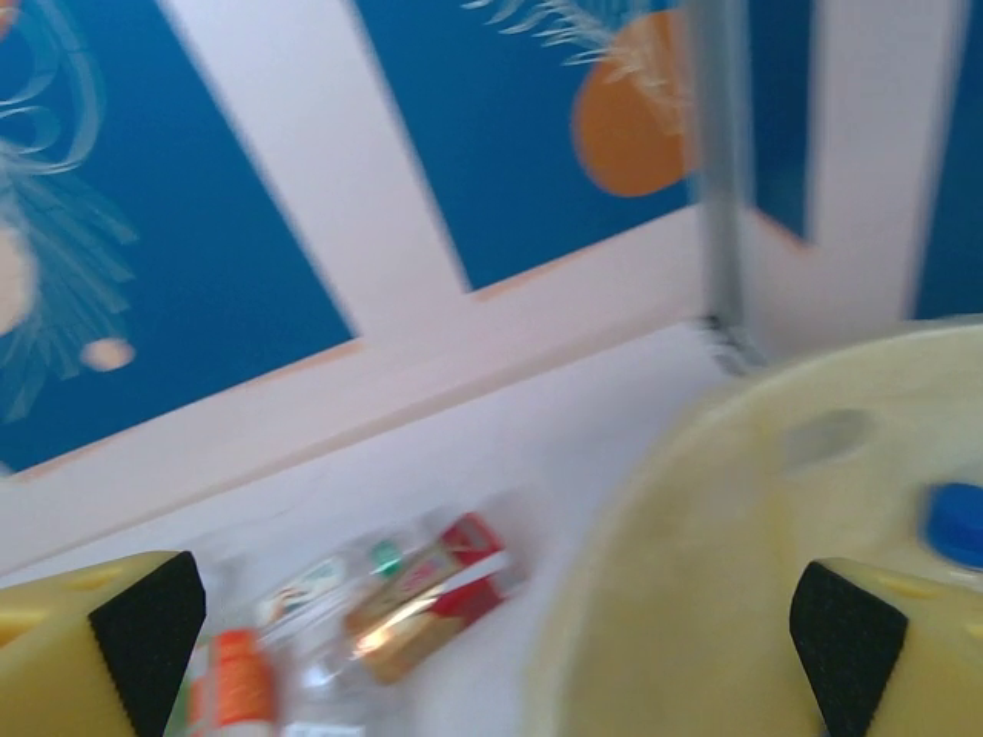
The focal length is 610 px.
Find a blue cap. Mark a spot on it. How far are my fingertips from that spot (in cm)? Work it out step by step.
Where the fingertips would meet: at (497, 584), depth ~ 9.4 cm
Blue cap: at (956, 522), depth ~ 22.6 cm
Ahead = object depth - fingertip depth = 22.6 - 9.4 = 13.2 cm
Right of the fingertips ~ 17.6 cm
Down from the fingertips ~ 2.5 cm
Total distance = sqrt(ahead**2 + right**2 + down**2) = sqrt(13.2**2 + 17.6**2 + 2.5**2) = 22.1 cm
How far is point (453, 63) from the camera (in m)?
0.493
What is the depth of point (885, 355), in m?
0.207
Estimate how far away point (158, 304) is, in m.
0.566
